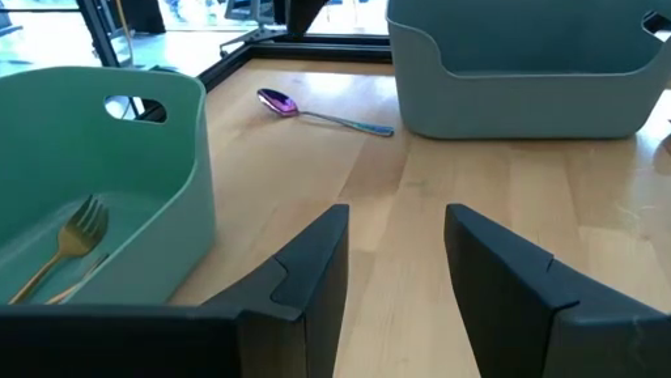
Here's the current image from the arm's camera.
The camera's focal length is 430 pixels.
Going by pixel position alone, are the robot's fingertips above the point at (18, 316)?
Yep.
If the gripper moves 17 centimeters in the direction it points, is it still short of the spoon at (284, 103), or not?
Yep.
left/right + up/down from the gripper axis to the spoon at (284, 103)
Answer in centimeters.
Left: 9.8 centimeters, then down: 6.8 centimeters.
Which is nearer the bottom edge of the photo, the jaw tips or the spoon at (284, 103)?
The jaw tips.
